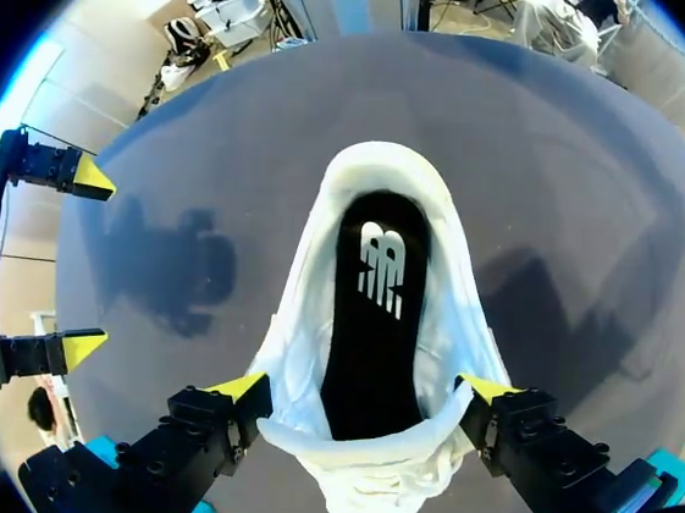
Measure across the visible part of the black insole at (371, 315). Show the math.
Physical size ≈ 5.3 cm
Edges: (335, 314), (419, 318)
Size in pixels = sqrt((419 - 335)^2 + (318 - 314)^2) = 84 px
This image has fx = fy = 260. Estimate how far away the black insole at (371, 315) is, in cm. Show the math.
Depth = focal length * physical size / size in pixels = 260 * 5.3 / 84 = 16.4 cm
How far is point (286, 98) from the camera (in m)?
0.226
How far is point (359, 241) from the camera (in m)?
0.160
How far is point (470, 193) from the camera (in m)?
0.198
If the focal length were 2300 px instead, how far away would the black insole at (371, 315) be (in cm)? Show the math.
Depth = focal length * physical size / size in pixels = 2300 * 5.3 / 84 = 145.1 cm
